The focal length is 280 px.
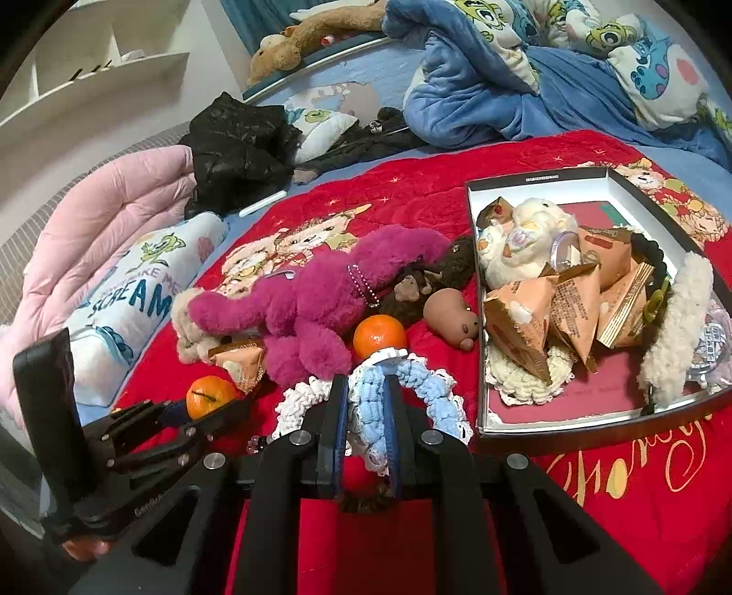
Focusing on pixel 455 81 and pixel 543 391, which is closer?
pixel 543 391

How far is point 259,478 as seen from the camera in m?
0.06

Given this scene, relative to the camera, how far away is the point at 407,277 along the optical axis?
0.21 m

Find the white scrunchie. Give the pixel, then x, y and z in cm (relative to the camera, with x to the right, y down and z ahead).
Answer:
[298, 401], at (-4.3, 5.9, 17.3)

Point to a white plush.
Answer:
(526, 234)

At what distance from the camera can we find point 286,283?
20.9 cm

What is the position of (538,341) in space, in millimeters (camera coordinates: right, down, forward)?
(82, 15, 115)

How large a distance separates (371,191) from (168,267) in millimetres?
461

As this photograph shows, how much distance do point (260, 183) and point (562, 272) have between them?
36.48 inches

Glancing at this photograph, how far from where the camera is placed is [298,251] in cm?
41.3

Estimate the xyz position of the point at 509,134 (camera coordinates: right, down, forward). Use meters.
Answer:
(0.382, -0.464, 0.563)

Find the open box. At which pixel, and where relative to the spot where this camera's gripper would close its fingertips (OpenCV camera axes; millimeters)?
[540, 181], offset (220, -198, 147)

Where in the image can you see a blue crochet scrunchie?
(417, 386)

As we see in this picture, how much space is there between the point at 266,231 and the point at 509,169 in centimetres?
49.1

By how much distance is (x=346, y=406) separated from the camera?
97 mm

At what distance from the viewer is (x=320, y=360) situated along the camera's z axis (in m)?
0.18

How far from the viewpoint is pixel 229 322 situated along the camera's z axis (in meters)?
0.22

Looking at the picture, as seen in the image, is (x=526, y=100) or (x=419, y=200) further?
(x=526, y=100)

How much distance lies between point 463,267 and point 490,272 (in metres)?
0.05

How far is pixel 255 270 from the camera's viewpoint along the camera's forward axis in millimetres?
423

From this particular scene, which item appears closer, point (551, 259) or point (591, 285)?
point (591, 285)
